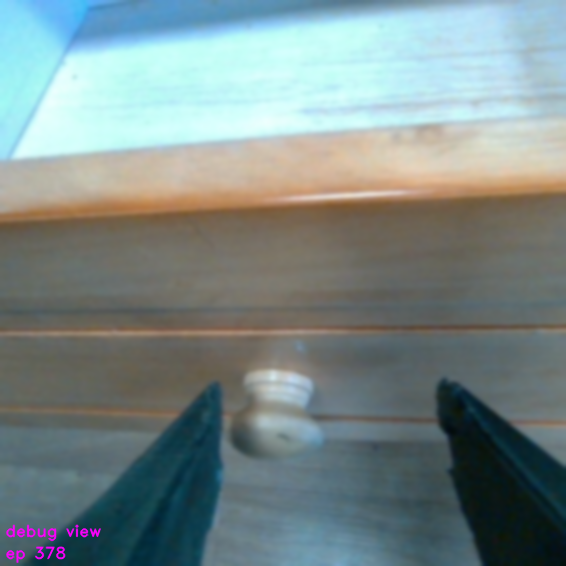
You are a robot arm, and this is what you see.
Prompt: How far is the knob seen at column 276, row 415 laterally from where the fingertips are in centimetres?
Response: 1.0 centimetres left, approximately.

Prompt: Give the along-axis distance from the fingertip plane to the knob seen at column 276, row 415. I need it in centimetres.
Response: Roughly 0.5 centimetres ahead of the tips.

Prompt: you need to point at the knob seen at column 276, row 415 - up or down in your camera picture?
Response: That's a move down.

